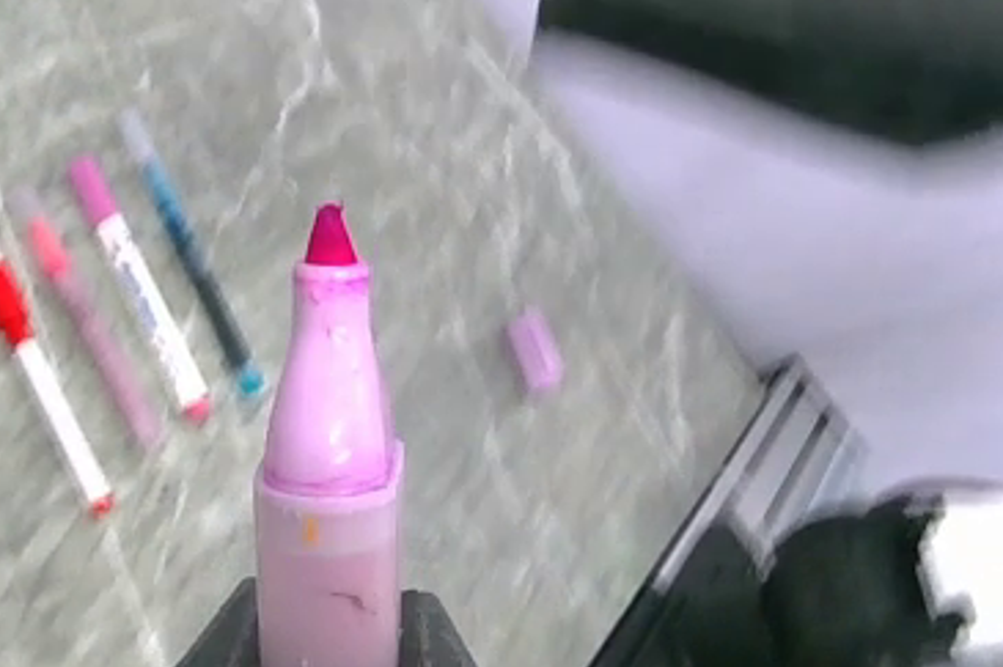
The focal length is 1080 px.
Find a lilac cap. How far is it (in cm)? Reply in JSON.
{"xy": [534, 344], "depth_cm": 58.3}
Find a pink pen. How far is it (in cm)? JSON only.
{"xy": [331, 459], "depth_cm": 10.1}
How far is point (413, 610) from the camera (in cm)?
13.0
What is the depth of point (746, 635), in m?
0.535
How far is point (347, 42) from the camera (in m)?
0.608
